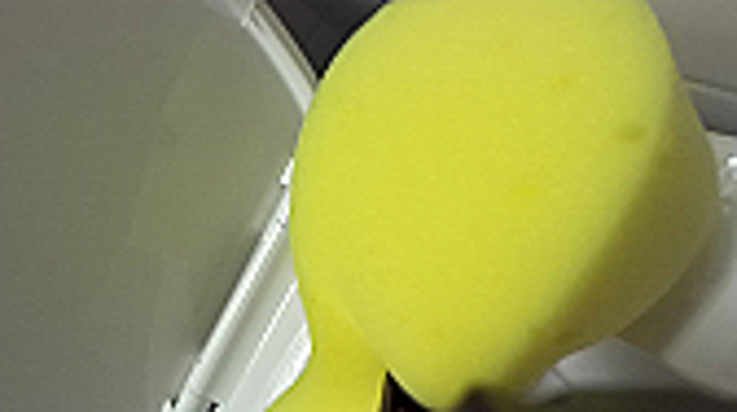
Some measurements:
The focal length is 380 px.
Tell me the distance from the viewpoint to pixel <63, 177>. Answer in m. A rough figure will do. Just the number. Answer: 0.20
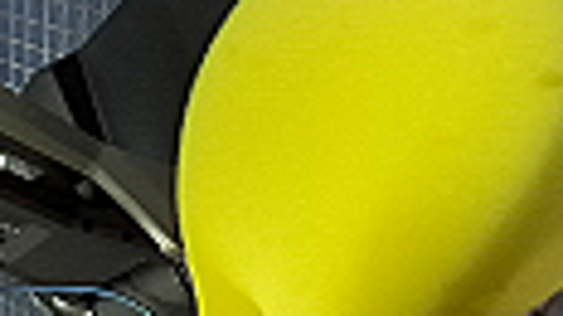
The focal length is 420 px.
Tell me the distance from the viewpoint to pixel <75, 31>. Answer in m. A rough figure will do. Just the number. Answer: 0.83
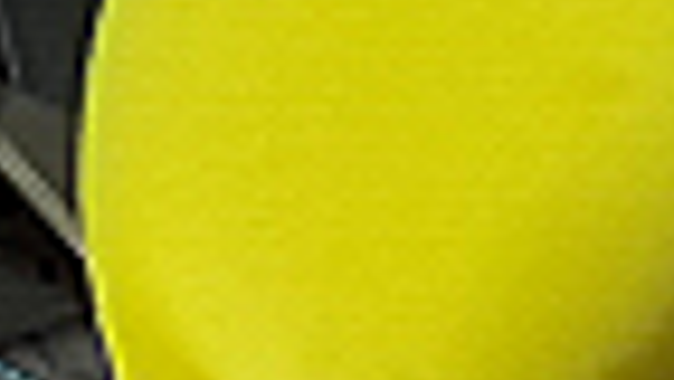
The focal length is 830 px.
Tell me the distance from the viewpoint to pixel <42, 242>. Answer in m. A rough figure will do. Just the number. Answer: 0.32
